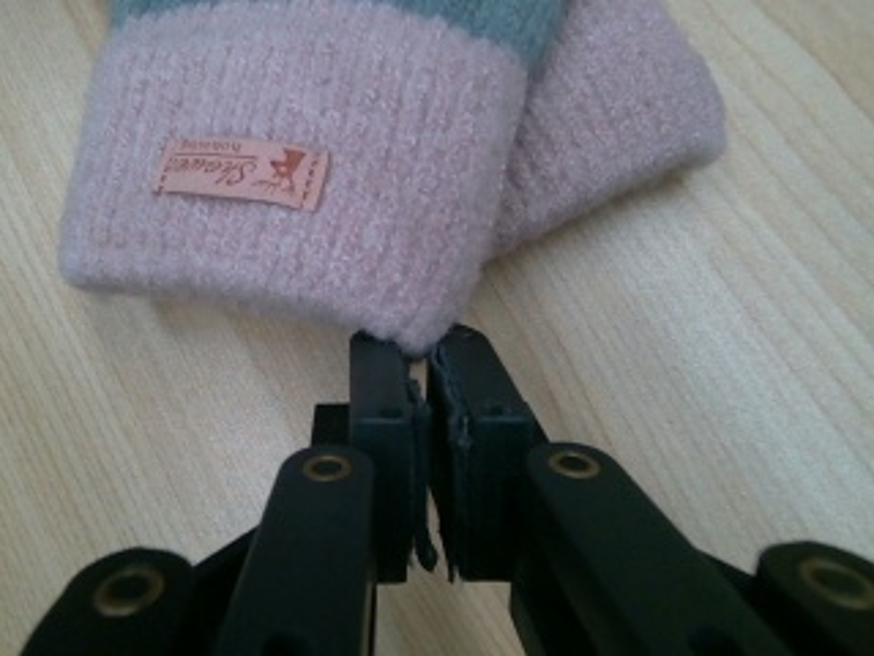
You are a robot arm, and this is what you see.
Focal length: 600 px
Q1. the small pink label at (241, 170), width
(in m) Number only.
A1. 0.011

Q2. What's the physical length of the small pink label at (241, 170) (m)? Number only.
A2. 0.031

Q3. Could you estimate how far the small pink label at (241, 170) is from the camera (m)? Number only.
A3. 0.107

